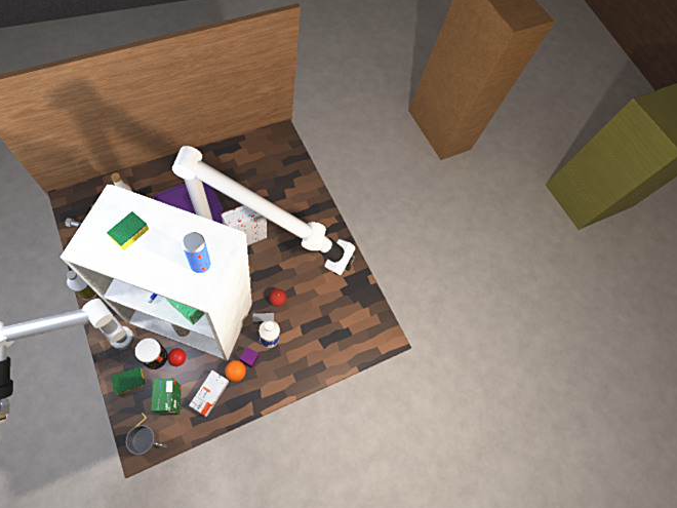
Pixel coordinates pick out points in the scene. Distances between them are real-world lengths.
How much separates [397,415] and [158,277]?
151.8cm

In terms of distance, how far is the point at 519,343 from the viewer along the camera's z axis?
248.7cm

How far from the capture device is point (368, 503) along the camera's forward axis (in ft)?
6.786

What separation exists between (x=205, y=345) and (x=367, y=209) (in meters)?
1.369

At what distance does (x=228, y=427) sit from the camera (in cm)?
154.7

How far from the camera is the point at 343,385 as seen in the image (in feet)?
7.424

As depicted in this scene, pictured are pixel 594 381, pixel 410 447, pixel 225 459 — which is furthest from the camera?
pixel 594 381

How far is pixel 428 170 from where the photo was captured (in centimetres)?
286.5

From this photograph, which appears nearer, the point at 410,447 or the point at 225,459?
the point at 225,459

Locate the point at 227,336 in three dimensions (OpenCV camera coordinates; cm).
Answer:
(-35.5, 26.2, 145.5)

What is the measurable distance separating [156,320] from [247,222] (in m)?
0.490

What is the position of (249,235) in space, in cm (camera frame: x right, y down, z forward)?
(-34.2, -7.1, 176.4)

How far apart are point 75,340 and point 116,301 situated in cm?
103.2

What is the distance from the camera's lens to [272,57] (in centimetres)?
175.2

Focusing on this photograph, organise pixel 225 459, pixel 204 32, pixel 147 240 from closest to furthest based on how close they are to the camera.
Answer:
1. pixel 147 240
2. pixel 204 32
3. pixel 225 459

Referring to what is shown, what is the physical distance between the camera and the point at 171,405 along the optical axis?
1.409 meters

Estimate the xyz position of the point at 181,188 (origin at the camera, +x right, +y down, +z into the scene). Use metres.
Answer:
(-0.657, -0.274, 1.891)

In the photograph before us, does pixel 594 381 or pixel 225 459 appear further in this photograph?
pixel 594 381

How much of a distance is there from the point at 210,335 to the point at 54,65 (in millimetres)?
957

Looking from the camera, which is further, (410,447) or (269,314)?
(410,447)

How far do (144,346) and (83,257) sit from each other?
0.484 m

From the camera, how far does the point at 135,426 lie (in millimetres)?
1501

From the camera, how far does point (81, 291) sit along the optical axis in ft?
5.150
